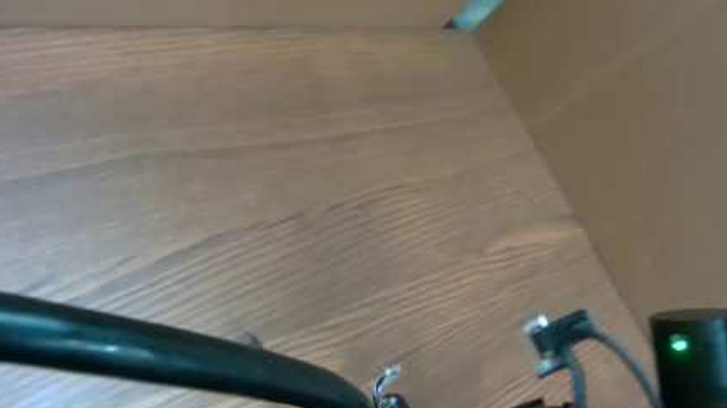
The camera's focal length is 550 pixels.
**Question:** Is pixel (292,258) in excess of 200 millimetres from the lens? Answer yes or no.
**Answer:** Yes.

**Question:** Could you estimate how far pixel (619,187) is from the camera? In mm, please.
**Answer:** 859

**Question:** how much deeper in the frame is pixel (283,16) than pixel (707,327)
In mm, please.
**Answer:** 404

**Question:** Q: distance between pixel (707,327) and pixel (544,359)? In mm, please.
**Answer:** 102

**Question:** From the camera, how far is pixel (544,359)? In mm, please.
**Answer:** 373

